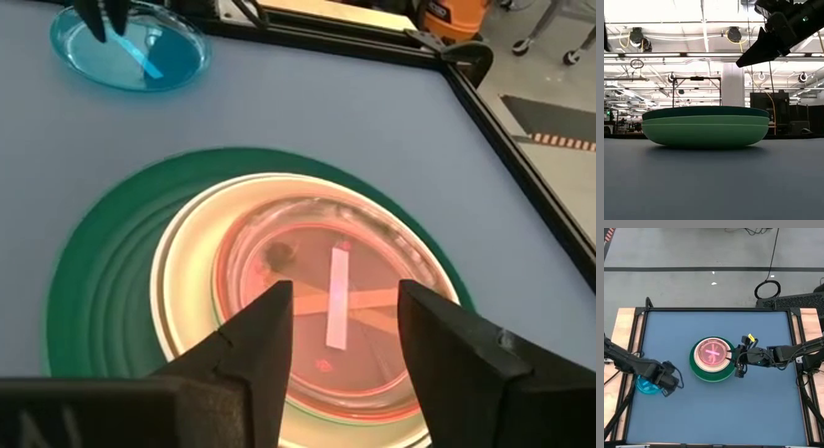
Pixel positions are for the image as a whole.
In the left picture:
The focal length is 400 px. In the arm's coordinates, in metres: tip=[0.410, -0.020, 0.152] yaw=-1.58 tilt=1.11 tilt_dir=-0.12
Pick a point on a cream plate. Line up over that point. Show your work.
Cream plate: pixel (185, 269)
Where the gripper would land: (259, 446)
Gap right in the image ≈ -0.055 m
Gap up in the image ≈ 0.072 m
Image right, in the arm's axes = (cos(yaw), sin(yaw)) = (cos(-1.58), sin(-1.58)) = (-0.009, -1.000)
Image up, in the arm's axes = (-sin(yaw), cos(yaw)) = (1.000, -0.009)
Move = gap right * image right + gap up * image up = -0.055 * (-0.009, -1.000) + 0.072 * (1.000, -0.009) = (0.072, 0.054) m
Goal = tip + move = (0.410, -0.020) + (0.072, 0.054) = (0.482, 0.034) m
Length of the move = sqrt(0.072^2 + 0.054^2) = 0.090 m
Lined up before the move (within 0.02 m)? 0.090 >= 0.02, so no
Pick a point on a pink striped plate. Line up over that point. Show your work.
Pink striped plate: pixel (333, 292)
Where the gripper would land: (259, 446)
Gap right in the image ≈ 0.035 m
Gap up in the image ≈ 0.081 m
Image right, in the arm's axes = (cos(yaw), sin(yaw)) = (cos(-1.58), sin(-1.58)) = (-0.009, -1.000)
Image up, in the arm's axes = (-sin(yaw), cos(yaw)) = (1.000, -0.009)
Move = gap right * image right + gap up * image up = 0.035 * (-0.009, -1.000) + 0.081 * (1.000, -0.009) = (0.081, -0.036) m
Goal = tip + move = (0.410, -0.020) + (0.081, -0.036) = (0.491, -0.056) m
Length of the move = sqrt(0.081^2 + (-0.036)^2) = 0.089 m
Lined up before the move (within 0.02 m)? 0.089 >= 0.02, so no
